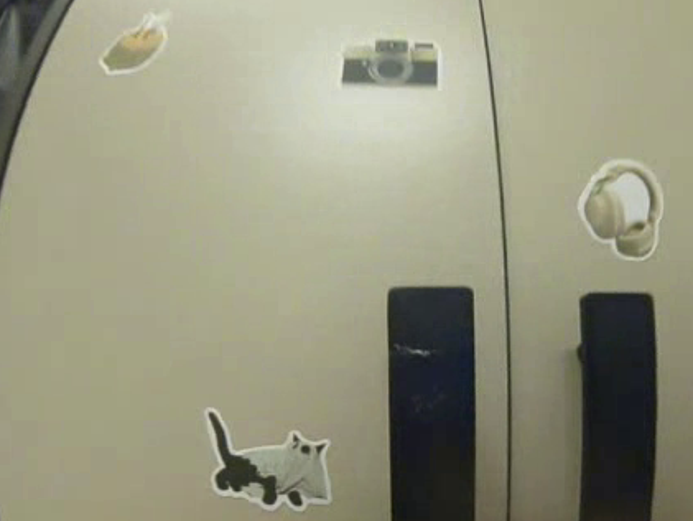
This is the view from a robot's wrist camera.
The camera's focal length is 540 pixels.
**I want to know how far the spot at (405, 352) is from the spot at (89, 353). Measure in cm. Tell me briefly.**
I get 13.5 centimeters.

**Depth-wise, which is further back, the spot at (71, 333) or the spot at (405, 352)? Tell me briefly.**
The spot at (71, 333) lies farther out.

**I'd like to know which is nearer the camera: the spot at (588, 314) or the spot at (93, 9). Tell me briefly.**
I'd say the spot at (588, 314).

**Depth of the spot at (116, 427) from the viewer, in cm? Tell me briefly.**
Looks like 19.4 centimeters.

